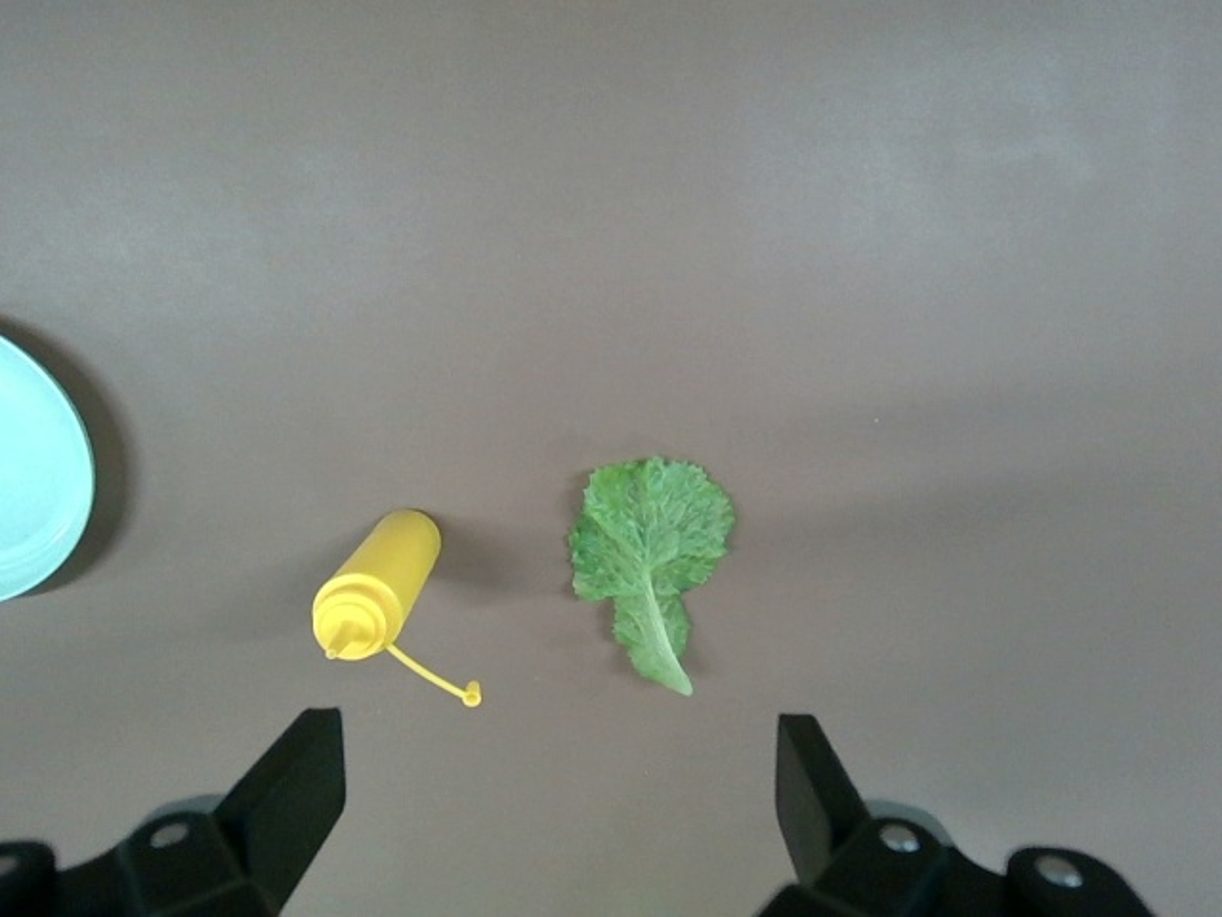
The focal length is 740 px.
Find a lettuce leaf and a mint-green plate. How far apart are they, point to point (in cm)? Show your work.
Lettuce leaf: pixel (650, 545), depth ≈ 52.1 cm
Mint-green plate: pixel (39, 469), depth ≈ 49.1 cm
Gap in the image plane ≈ 41.5 cm
Depth gap = 52.1 - 49.1 = 3.0 cm
Straight-line distance = sqrt(gap in the image plane^2 + depth gap^2) = sqrt(41.5^2 + 3.0^2) = 41.6 cm
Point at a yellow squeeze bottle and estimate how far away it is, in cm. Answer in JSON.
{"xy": [379, 583], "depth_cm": 39.2}
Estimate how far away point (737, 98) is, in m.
0.48
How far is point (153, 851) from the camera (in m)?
0.10
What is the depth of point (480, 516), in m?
0.53
